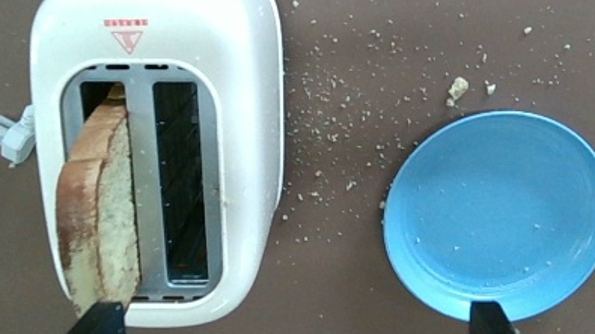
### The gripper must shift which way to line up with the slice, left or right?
left

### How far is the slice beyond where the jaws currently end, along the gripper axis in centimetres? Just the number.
11.2

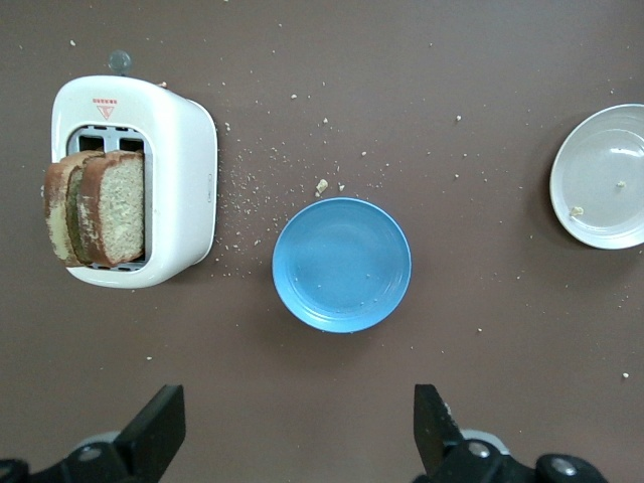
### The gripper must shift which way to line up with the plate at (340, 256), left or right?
right

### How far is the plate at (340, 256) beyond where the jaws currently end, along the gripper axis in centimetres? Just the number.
41.1

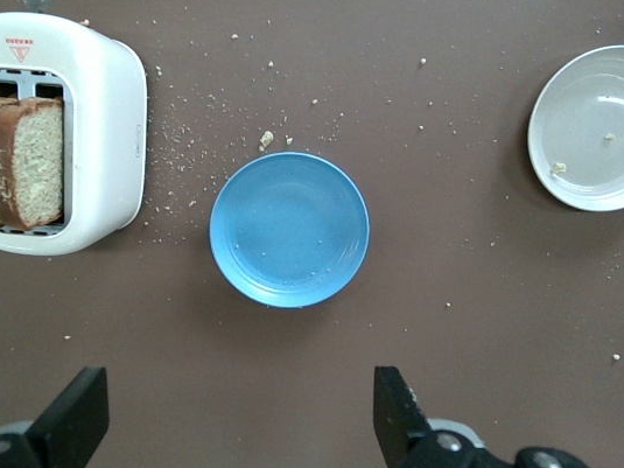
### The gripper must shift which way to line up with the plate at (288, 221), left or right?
right

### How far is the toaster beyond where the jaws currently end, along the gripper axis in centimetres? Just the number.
24.4

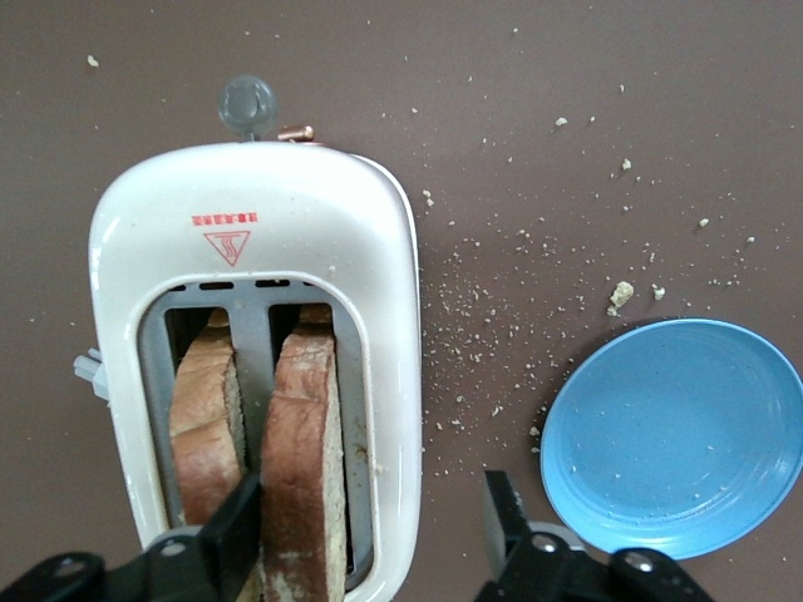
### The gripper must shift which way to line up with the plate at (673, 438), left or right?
right

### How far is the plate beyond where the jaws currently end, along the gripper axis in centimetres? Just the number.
20.7

